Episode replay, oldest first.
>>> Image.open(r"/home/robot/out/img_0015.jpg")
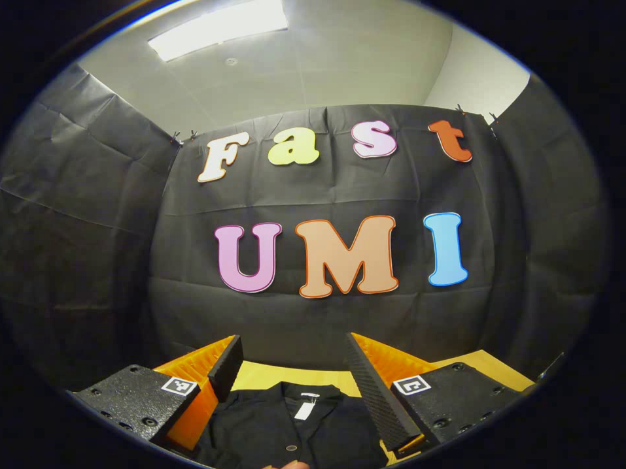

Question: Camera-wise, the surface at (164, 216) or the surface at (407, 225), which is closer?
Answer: surface at (407, 225)

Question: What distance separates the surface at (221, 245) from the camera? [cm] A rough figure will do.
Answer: 76

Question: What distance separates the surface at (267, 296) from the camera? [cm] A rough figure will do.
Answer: 68

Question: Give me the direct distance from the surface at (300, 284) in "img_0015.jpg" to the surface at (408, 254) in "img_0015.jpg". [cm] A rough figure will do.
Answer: 37

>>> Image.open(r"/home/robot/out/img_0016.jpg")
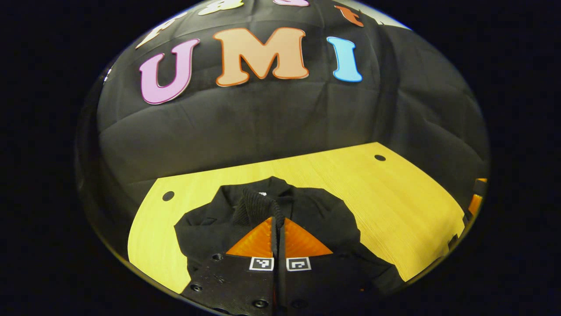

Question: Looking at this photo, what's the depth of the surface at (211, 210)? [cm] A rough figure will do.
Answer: 27

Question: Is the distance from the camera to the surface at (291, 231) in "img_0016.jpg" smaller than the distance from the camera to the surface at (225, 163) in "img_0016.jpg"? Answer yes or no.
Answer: Yes

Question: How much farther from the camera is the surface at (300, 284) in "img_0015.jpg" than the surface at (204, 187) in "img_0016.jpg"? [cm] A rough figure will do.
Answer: 28

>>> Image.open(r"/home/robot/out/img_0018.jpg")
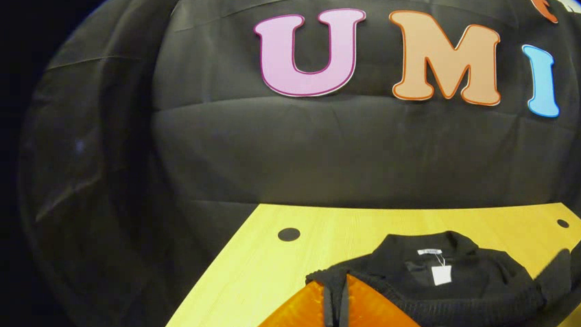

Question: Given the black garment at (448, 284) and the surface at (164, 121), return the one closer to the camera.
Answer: black garment at (448, 284)

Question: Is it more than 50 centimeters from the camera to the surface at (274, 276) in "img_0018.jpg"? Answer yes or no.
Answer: No

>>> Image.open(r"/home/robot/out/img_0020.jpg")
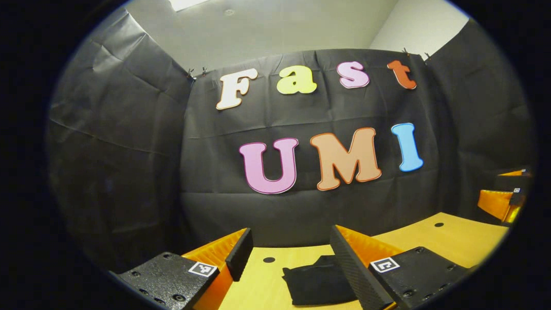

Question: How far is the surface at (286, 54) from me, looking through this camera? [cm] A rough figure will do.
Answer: 88

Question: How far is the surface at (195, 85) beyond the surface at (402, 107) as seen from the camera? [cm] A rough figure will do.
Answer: 36

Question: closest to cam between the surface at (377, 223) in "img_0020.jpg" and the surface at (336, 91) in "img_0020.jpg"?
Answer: surface at (377, 223) in "img_0020.jpg"

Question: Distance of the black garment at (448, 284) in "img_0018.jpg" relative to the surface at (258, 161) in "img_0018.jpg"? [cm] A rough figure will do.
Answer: 55

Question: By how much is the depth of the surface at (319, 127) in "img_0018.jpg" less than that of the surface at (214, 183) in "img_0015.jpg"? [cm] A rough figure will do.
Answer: 31

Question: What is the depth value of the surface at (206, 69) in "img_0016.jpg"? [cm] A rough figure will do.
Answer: 32

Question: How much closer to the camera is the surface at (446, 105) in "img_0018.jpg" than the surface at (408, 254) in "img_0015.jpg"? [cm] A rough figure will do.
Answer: 20

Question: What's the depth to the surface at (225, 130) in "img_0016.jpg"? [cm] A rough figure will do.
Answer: 45

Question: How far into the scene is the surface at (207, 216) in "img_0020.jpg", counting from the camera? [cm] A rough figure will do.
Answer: 78

